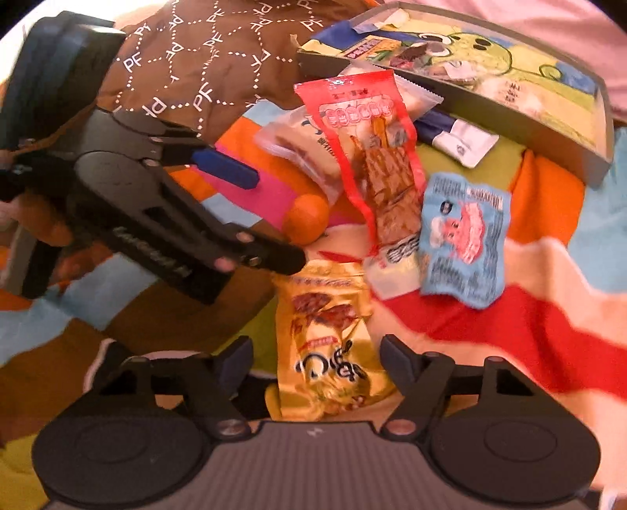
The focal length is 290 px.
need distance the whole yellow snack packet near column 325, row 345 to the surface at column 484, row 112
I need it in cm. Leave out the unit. 22.3
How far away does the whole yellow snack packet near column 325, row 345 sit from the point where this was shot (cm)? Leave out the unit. 14.5
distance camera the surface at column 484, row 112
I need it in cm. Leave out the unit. 18.7
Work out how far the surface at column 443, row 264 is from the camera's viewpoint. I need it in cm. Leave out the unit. 16.7
